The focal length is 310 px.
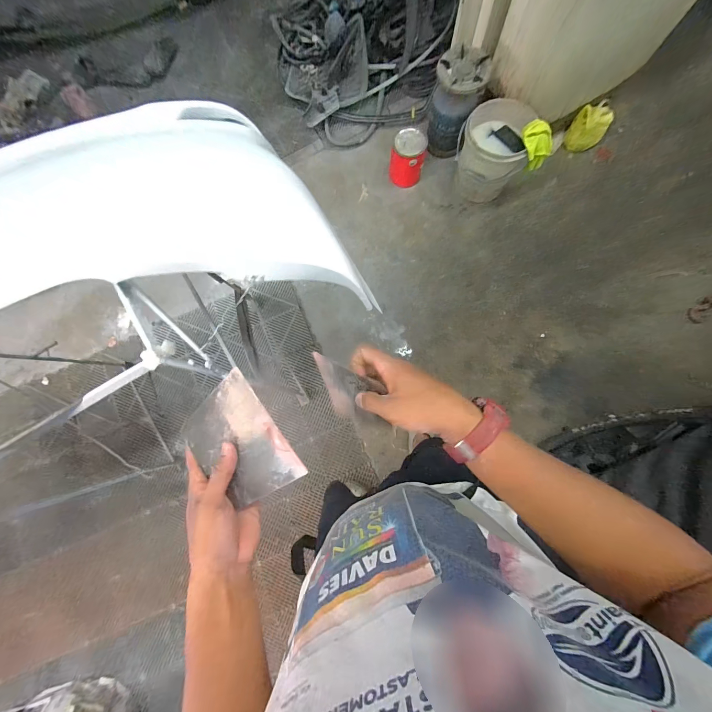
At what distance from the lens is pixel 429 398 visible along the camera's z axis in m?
0.326

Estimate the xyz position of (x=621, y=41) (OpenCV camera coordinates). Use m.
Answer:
(0.920, -1.091, 1.067)

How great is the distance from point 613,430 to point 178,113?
157.4cm

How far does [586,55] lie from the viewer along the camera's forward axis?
108.0 centimetres

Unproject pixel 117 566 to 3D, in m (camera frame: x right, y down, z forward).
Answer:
(-1.070, 0.941, 1.379)

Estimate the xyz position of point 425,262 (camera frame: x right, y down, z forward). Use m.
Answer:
(0.346, -0.466, 1.527)

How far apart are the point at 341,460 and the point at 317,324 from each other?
66.2 centimetres

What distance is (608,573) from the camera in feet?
0.888

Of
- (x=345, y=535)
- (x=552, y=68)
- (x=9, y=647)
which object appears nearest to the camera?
(x=345, y=535)

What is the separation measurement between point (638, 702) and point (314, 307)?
4.828 feet

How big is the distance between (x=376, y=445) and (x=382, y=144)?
1.479 m

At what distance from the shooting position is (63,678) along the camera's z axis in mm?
1287

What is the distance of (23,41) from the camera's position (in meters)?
1.521

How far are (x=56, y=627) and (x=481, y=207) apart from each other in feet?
8.743

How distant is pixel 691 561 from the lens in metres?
0.244

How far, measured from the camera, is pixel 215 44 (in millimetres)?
1585

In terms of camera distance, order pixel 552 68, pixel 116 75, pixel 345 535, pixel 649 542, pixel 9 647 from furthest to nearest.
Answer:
pixel 116 75 → pixel 9 647 → pixel 552 68 → pixel 345 535 → pixel 649 542

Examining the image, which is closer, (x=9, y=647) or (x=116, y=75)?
(x=9, y=647)

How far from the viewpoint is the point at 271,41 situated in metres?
1.576

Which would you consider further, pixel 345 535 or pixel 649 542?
pixel 345 535

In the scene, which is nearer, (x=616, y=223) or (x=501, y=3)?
(x=501, y=3)

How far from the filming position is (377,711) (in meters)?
0.195

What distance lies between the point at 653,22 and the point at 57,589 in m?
3.165
